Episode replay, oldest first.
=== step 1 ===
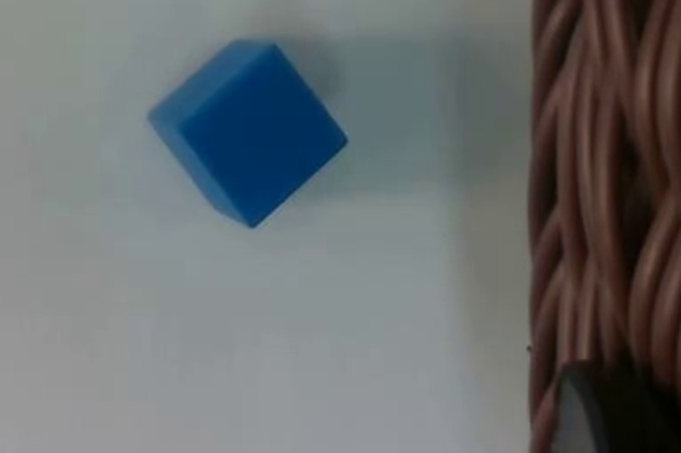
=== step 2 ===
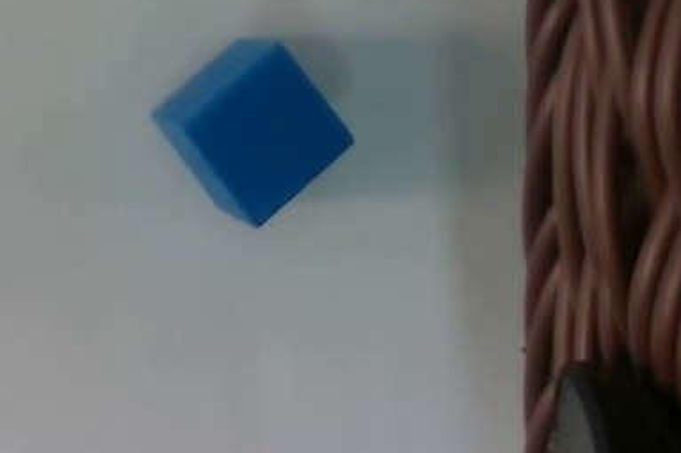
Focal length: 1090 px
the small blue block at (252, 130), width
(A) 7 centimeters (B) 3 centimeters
B
